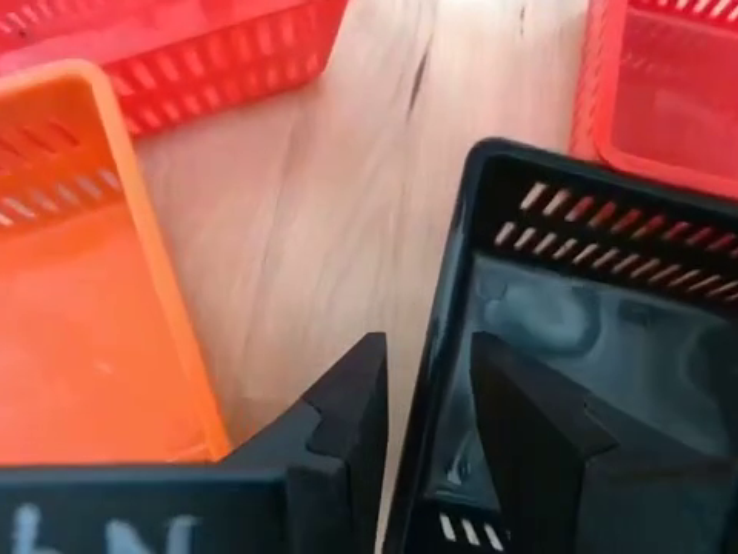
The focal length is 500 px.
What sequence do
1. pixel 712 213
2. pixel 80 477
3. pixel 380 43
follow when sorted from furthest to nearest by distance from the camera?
pixel 380 43, pixel 712 213, pixel 80 477

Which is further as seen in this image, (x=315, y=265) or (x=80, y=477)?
(x=315, y=265)

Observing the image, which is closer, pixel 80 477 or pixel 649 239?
pixel 80 477

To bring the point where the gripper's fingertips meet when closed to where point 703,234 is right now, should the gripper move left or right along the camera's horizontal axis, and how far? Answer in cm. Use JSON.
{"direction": "right", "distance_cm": 7.3}

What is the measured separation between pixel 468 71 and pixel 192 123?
0.107 m

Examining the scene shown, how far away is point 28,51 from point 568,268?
0.671 feet

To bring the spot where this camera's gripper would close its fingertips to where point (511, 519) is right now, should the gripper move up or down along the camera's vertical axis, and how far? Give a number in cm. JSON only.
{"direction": "down", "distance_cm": 2.2}

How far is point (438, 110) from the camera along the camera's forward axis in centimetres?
19.1

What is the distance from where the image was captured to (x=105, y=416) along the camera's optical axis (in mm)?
162

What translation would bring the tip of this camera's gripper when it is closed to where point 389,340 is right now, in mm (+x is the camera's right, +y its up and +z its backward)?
(-7, -3, -62)

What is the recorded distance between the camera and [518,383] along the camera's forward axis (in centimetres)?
8.0

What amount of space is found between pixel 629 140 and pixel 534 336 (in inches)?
3.49

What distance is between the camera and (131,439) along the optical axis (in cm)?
16.0

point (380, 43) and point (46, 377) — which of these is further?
point (380, 43)

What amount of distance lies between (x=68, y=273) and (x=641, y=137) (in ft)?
0.710

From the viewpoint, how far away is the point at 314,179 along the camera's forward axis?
0.182 m

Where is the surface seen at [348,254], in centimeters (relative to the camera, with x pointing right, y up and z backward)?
(-0.7, 0.8, -17.7)

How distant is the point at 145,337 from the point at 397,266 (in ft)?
0.288

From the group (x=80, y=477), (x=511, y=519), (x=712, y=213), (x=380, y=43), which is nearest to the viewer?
(x=80, y=477)

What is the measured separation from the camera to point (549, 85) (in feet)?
0.640

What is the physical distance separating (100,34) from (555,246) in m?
0.178

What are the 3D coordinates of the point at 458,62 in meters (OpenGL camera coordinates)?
(0.036, 0.085, -0.196)

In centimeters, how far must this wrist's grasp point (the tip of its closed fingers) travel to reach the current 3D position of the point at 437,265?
7.3

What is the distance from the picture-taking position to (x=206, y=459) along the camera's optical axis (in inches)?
6.15

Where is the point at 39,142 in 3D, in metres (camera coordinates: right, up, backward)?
(-0.085, 0.035, -0.131)

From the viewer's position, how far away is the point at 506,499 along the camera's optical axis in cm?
8.5

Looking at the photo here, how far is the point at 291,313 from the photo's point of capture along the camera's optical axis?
0.562 ft
